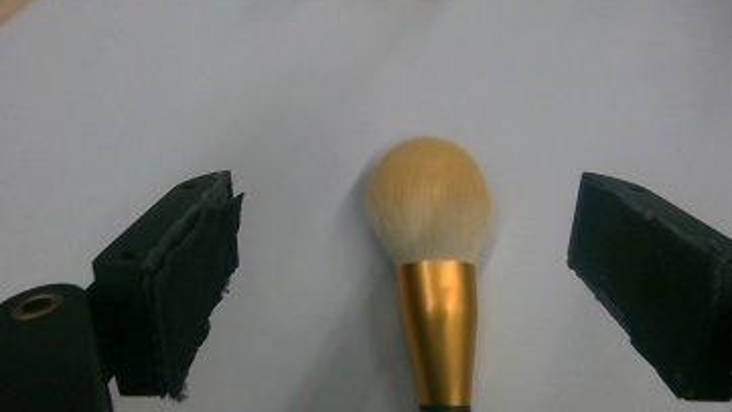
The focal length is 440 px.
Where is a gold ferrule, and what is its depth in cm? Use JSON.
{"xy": [434, 283], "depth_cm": 15.2}
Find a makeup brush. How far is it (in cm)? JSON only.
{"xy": [428, 197], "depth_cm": 15.7}
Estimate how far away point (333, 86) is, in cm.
22.0
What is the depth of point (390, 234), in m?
0.159
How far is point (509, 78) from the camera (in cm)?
22.2
